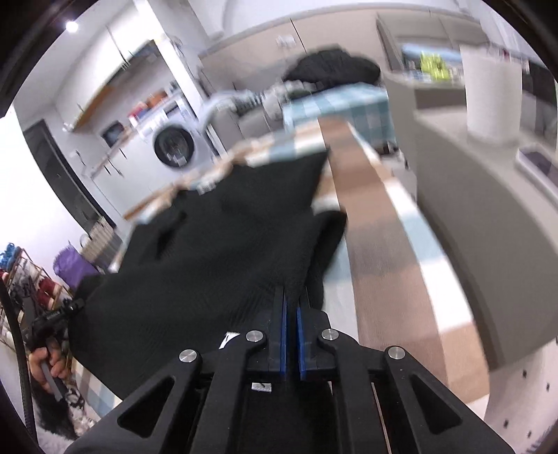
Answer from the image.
The distance from the camera to pixel (332,75) comes out to 137.2 cm.
Seen from the camera, pixel (466,180) lies at a depth of 23.5 cm.
The distance from the camera to pixel (344,244) is 23.5 cm.
The range from the camera to pixel (200,90) is 161.9 cm.
In camera coordinates, pixel (354,114) has a depth of 100.1 cm.
Pixel (128,196) appears at a camera distance of 234.1 cm.
Pixel (466,180) lies at a distance from pixel (354,114) of about 98.1 cm.
